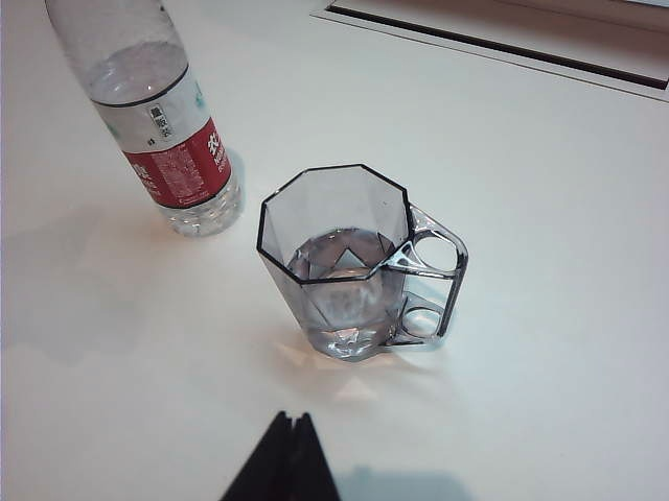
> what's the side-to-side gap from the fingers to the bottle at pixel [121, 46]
4.4 in left
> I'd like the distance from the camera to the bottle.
10.1 in
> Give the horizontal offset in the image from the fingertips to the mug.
0.2 in right
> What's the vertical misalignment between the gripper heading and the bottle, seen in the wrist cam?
1.6 in up
